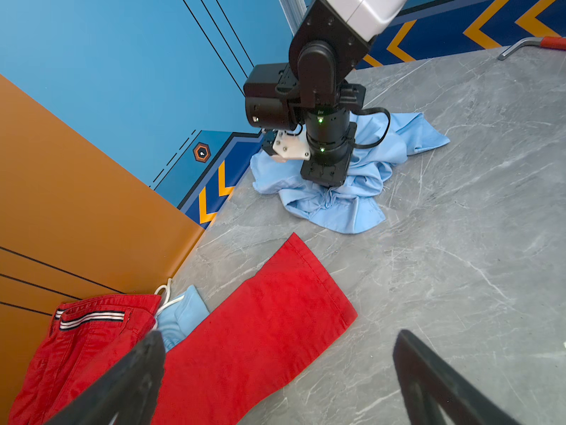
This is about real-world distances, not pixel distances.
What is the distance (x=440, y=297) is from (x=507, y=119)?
0.289 metres

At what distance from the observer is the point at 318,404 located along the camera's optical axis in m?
0.296

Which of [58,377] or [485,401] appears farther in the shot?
[58,377]

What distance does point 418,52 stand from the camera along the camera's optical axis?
0.594 meters

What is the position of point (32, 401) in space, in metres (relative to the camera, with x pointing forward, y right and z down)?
(0.414, -0.432, 0.306)

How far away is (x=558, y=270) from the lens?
25.5cm

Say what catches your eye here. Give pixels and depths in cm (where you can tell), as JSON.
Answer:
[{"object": "striped band", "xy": [93, 318]}, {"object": "white cord", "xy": [167, 294]}, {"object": "red trouser leg", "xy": [262, 331], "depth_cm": 36.8}]

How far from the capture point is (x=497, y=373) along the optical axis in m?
0.238

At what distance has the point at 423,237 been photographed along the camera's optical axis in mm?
338

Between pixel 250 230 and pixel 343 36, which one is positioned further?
pixel 250 230

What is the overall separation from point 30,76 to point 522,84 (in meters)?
0.779

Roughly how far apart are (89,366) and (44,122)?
38.7 centimetres

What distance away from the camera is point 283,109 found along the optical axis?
28.4 centimetres

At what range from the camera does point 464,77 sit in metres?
0.451

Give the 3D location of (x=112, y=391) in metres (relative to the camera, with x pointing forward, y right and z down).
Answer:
(0.066, -0.047, 0.047)

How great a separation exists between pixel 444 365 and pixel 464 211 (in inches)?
13.03

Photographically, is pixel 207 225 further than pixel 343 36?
Yes

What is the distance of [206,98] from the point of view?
55.9 cm
